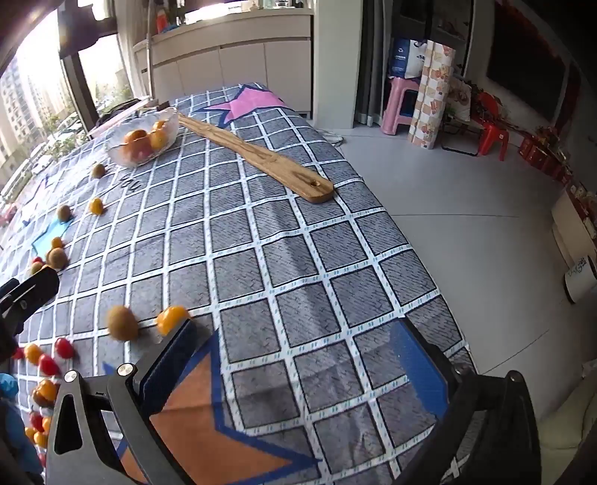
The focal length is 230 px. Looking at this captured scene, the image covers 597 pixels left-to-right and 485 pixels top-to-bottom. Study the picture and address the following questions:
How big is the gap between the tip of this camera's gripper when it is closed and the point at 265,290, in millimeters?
35

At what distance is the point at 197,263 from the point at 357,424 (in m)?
0.159

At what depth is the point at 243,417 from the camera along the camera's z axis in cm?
10.8

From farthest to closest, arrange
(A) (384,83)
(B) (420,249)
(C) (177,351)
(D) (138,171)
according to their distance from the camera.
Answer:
(A) (384,83), (B) (420,249), (D) (138,171), (C) (177,351)

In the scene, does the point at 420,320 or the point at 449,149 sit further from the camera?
the point at 449,149

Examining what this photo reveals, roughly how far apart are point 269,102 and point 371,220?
313mm

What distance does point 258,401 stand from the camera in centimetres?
11.4

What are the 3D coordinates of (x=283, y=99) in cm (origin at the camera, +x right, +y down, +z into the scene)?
(-6.3, -107.1, 131.6)

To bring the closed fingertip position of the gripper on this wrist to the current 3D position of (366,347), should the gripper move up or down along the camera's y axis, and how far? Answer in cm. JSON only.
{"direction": "down", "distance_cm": 2.0}

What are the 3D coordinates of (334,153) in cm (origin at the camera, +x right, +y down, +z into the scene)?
(4.9, -11.9, 24.6)

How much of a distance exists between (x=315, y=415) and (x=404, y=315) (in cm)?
8.5

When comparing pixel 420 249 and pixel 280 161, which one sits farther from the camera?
pixel 420 249

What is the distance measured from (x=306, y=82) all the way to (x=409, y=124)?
0.778 metres

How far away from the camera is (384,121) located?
1346 mm

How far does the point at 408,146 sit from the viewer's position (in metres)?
1.297

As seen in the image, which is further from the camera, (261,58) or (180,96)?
(180,96)

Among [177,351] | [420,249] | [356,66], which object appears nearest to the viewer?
[177,351]

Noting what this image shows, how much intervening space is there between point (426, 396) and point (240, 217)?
0.182 metres

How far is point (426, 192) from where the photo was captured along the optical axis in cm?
103.5

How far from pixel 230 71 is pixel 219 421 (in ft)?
5.431

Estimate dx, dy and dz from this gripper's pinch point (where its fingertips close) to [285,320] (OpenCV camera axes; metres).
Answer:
(-0.006, 0.006, 0.014)

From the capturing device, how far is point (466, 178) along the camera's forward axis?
1122mm

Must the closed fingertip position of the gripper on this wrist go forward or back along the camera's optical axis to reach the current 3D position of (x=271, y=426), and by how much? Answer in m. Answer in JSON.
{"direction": "back", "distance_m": 0.025}

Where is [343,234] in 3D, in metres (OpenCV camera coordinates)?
(0.040, -0.017, 0.178)

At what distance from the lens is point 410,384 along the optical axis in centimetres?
11.0

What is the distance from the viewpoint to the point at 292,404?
0.368 ft

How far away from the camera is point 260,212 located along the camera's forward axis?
195 millimetres
